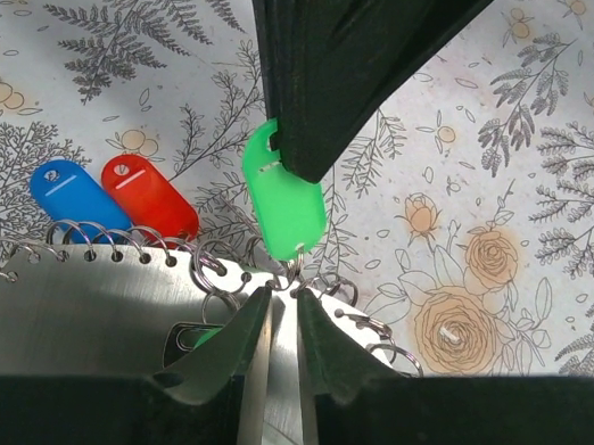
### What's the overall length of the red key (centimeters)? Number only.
4.6

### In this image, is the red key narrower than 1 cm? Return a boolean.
false

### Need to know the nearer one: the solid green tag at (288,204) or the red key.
solid green tag

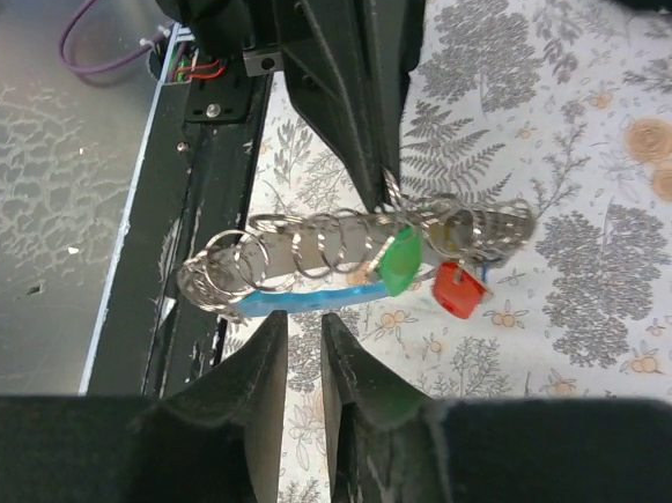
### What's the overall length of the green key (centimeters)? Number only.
2.3

